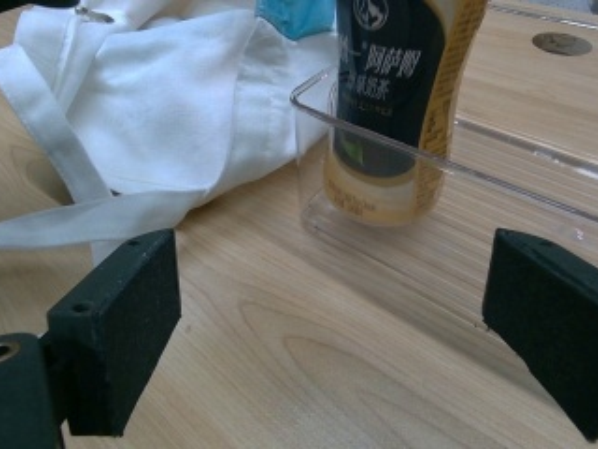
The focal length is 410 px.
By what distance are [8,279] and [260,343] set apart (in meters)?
0.142

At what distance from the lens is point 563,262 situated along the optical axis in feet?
0.266

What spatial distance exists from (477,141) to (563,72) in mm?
134

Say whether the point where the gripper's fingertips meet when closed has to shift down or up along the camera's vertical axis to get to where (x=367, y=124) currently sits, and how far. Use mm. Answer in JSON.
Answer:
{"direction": "up", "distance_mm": 48}

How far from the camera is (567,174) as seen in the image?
25.3cm

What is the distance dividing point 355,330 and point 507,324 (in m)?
0.099

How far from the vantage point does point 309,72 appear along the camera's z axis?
0.788 ft

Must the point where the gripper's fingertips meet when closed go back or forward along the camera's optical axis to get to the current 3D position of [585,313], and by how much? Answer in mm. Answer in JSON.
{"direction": "back", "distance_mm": 40}

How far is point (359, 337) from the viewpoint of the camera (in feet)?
0.606

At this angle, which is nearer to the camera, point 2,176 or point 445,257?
point 445,257

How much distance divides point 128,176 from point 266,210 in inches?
3.86

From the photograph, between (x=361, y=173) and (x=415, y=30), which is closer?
(x=415, y=30)

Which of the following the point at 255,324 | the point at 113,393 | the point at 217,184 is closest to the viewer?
the point at 113,393

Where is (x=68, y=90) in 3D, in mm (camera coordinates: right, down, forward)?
(-164, -95, 286)

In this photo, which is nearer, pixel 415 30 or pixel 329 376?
pixel 415 30

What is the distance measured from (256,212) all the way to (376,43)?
125 millimetres

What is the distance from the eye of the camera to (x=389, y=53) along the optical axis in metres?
0.142

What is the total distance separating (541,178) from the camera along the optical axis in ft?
0.828

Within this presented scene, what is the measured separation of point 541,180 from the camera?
251mm

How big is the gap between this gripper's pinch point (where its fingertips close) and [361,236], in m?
0.113

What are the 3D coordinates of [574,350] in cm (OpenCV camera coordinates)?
(5.1, 2.3, 7.5)

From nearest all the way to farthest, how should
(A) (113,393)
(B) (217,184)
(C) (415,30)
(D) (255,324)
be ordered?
(A) (113,393) → (C) (415,30) → (D) (255,324) → (B) (217,184)

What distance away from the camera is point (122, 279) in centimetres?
7.3

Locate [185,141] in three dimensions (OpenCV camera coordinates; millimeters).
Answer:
(-73, -54, 261)

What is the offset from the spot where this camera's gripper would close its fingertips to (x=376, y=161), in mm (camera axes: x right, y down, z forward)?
(24, -32, 56)

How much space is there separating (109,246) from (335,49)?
0.550ft

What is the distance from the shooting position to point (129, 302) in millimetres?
73
